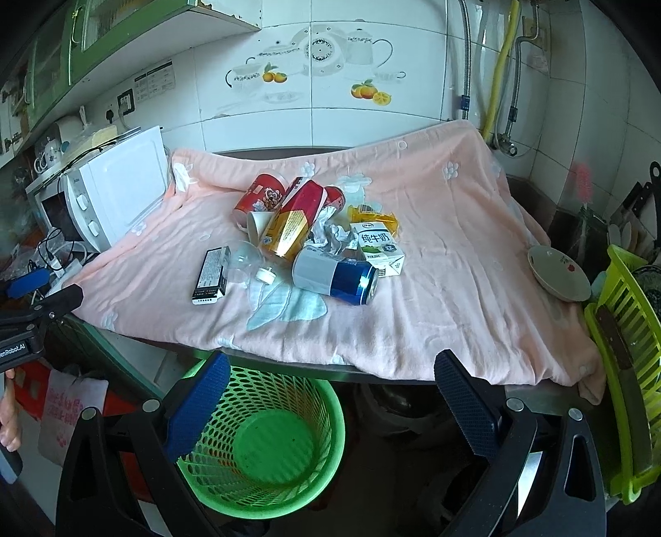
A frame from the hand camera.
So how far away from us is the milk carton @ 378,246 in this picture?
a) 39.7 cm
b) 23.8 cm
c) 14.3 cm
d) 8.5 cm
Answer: a
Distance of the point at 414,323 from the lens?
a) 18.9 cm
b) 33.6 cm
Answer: b
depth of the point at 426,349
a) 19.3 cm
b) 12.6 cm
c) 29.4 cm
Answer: c
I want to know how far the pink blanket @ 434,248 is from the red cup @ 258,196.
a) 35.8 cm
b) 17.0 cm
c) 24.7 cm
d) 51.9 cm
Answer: a
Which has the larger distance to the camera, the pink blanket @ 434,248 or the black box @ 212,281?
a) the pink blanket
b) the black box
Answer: a
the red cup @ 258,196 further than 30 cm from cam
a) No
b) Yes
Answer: b
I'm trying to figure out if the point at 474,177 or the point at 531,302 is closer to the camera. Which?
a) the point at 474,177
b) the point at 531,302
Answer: b
